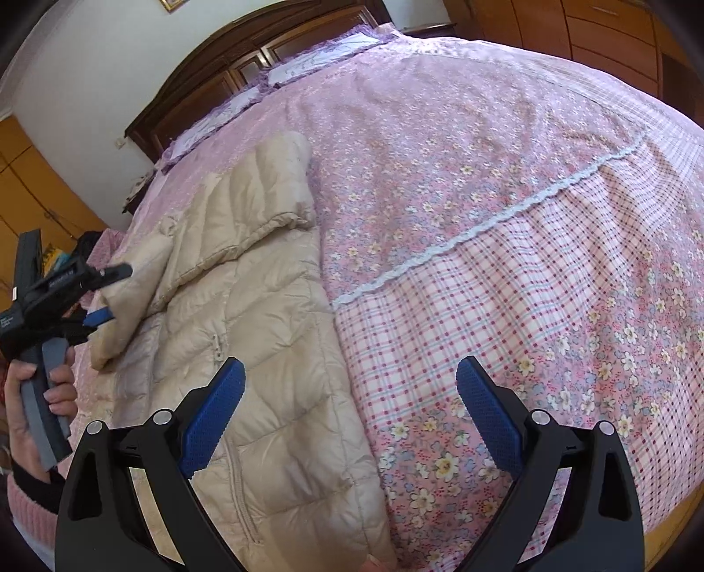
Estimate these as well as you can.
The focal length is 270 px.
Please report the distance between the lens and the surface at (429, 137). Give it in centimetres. 26 centimetres
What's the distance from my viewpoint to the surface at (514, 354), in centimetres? 12 centimetres
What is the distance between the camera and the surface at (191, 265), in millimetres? 257 millimetres
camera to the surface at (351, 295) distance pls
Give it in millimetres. 185 millimetres
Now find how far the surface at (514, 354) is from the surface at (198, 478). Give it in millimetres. 218 millimetres
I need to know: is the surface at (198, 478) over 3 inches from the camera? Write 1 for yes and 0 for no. 1
